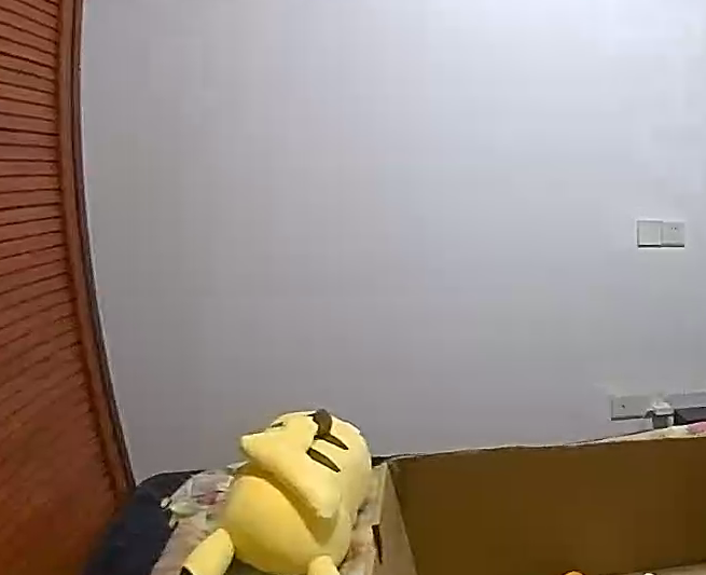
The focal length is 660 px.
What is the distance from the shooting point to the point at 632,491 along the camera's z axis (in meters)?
0.478

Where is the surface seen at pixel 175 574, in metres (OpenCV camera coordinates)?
(-0.317, 0.444, 1.002)

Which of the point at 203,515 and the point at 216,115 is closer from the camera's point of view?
the point at 203,515

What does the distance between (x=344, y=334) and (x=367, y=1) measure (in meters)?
1.106

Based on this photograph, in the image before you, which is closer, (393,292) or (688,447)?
(688,447)

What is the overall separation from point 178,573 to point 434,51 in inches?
66.25

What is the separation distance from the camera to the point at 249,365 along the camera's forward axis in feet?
7.362

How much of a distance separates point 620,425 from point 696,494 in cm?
184.5

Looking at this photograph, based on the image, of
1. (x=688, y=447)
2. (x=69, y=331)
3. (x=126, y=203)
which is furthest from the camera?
(x=126, y=203)

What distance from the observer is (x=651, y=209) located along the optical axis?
6.703ft

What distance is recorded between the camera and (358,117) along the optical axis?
6.882ft

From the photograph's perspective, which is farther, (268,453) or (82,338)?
(82,338)

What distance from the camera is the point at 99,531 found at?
1.109 meters

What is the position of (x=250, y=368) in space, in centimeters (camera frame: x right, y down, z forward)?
(-35.2, 26.0, 224.4)

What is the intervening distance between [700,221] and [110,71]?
2089 mm

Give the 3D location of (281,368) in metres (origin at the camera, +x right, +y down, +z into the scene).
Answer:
(-0.242, 0.263, 2.236)

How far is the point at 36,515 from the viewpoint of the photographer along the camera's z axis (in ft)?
3.019

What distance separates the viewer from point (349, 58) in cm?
207.4

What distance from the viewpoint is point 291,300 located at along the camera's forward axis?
2199 mm

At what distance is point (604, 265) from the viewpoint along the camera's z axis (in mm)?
2086

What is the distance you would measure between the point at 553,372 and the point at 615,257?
0.449 metres

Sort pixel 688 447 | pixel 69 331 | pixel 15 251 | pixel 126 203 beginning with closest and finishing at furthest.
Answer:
pixel 688 447 → pixel 15 251 → pixel 69 331 → pixel 126 203

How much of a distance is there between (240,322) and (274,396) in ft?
0.918
